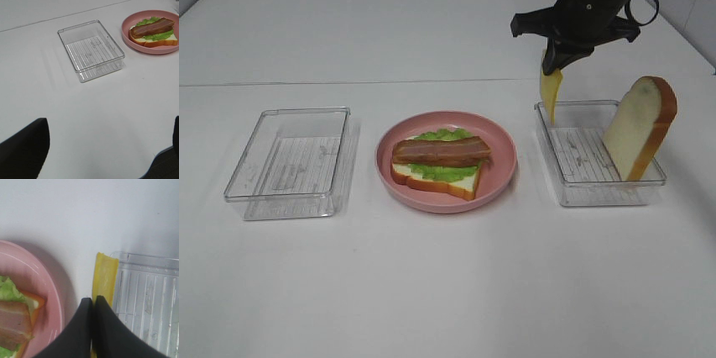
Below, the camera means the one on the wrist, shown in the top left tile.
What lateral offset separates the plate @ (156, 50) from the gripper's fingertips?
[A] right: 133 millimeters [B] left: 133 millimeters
[A]
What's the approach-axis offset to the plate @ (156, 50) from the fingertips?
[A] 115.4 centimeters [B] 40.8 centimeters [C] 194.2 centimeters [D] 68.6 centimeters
[B]
